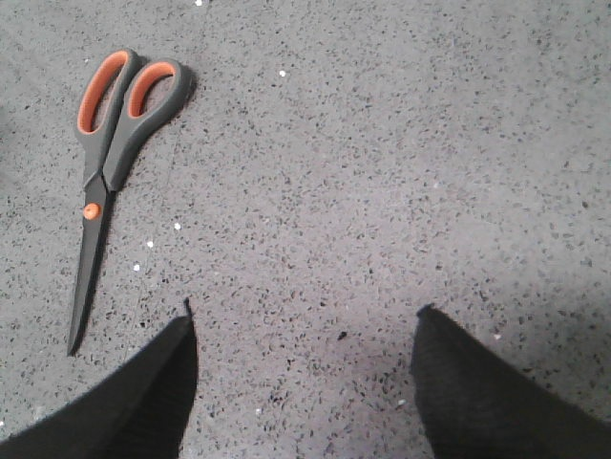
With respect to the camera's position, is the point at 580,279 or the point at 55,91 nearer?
the point at 580,279

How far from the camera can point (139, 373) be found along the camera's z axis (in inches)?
3.36

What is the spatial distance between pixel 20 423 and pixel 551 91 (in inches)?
12.59

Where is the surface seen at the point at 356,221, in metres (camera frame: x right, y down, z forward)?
(0.024, 0.001, 0.236)

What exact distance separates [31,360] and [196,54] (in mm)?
214

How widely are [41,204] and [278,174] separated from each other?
16.3cm

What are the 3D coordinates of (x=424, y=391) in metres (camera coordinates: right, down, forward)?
(0.026, 0.039, 0.108)

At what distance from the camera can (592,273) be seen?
0.195m

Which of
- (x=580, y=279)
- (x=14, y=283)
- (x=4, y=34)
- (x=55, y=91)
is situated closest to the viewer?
(x=580, y=279)

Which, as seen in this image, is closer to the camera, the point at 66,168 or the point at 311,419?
the point at 311,419

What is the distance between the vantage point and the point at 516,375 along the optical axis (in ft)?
0.275

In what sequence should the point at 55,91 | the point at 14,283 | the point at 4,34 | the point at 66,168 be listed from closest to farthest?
the point at 14,283, the point at 66,168, the point at 55,91, the point at 4,34

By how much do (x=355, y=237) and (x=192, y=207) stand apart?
0.099 meters

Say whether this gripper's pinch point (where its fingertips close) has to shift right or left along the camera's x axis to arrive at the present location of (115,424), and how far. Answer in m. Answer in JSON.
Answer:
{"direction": "left", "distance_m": 0.029}

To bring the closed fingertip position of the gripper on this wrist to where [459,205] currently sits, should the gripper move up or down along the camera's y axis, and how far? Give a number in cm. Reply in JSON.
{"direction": "up", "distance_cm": 3.9}

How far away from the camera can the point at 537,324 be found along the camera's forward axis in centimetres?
19.3

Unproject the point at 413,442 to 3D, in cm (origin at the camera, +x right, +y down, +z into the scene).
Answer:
(4.2, 8.9, 18.9)

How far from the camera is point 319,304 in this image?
223mm

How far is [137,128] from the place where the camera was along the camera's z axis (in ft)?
0.960

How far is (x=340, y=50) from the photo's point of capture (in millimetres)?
286

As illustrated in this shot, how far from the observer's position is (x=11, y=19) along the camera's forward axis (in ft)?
1.350

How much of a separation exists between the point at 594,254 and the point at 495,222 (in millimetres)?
40

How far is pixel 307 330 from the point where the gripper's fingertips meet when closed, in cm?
10.5

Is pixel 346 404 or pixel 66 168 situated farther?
pixel 66 168

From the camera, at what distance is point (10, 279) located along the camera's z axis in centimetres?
28.7

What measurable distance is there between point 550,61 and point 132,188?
0.245 meters

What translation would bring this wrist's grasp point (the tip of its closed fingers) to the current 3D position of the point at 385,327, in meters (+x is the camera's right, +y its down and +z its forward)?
(0.033, 0.017, 0.093)
